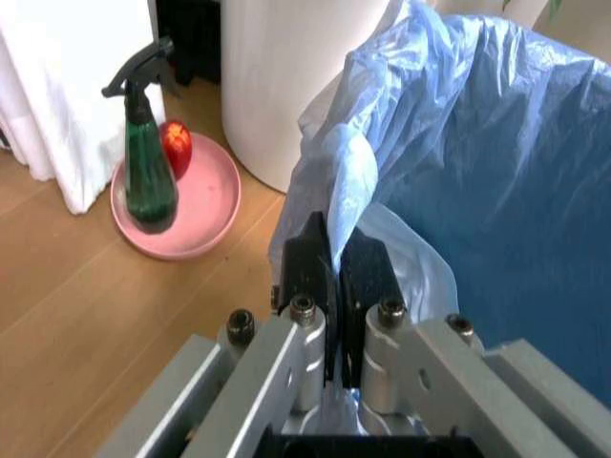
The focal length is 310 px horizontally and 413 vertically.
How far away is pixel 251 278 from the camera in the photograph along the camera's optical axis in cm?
52.8

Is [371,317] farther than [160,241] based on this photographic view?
No

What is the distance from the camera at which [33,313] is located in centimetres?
42.0

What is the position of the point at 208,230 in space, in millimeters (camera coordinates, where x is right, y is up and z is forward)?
(-167, 1, 537)

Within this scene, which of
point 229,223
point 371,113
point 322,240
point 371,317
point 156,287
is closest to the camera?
point 371,317

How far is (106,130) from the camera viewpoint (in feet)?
1.57

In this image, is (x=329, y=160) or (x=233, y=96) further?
(x=233, y=96)

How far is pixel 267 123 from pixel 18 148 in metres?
0.39

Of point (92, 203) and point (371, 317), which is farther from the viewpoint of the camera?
point (92, 203)

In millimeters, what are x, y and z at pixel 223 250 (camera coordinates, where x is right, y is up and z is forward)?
(-140, -25, 537)

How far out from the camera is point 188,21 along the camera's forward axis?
0.70 metres

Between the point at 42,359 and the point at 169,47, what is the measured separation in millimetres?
345

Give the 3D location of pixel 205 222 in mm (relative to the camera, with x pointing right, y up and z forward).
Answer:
(-174, 11, 543)

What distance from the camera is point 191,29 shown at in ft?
2.29

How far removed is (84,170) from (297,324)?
51.9 centimetres

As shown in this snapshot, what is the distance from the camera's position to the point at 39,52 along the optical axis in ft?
1.19

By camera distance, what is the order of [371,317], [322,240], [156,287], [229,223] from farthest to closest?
[229,223] → [156,287] → [322,240] → [371,317]

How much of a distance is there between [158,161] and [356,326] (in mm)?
438

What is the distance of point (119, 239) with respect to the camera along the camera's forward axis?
49.7 centimetres

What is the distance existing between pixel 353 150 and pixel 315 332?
6.1 cm

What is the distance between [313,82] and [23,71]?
0.36m

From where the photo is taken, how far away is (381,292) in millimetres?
99

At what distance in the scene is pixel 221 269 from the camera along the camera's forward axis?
52.0 cm
